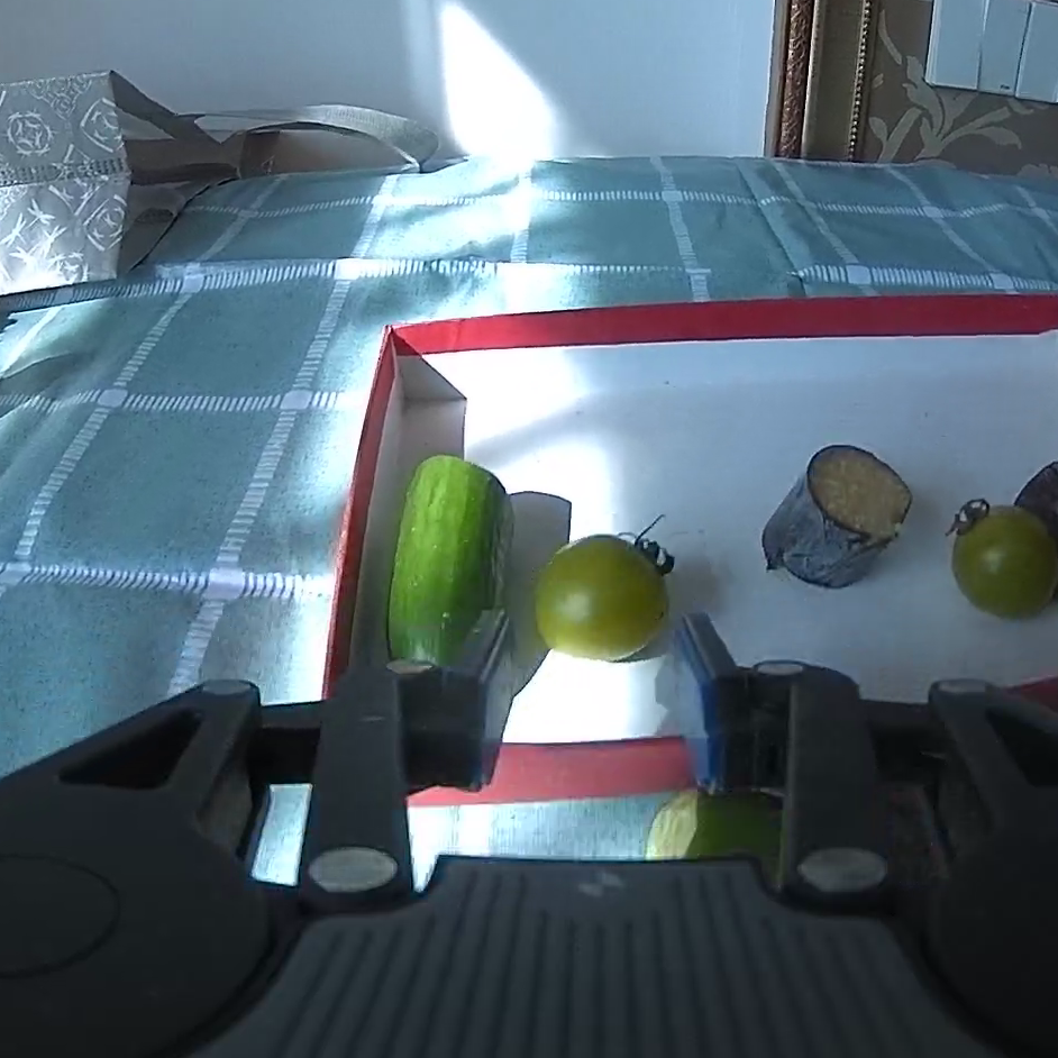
Query: Let me know the depth of the green tomato at (598, 598).
(A) 450 mm
(B) 212 mm
(C) 309 mm
Result: B
Query: Judging by the image, how wide do you think the green tomato at (598, 598) is?
(A) 11 mm
(B) 20 mm
(C) 6 mm
(D) 35 mm
Result: D
Query: Estimate depth: the fruit at (1003, 557).
(A) 224 mm
(B) 116 mm
Result: A
Query: What distance separates the green tomato at (598, 598) from the fruit at (1003, 557)?
(A) 120 mm
(B) 72 mm
Result: A
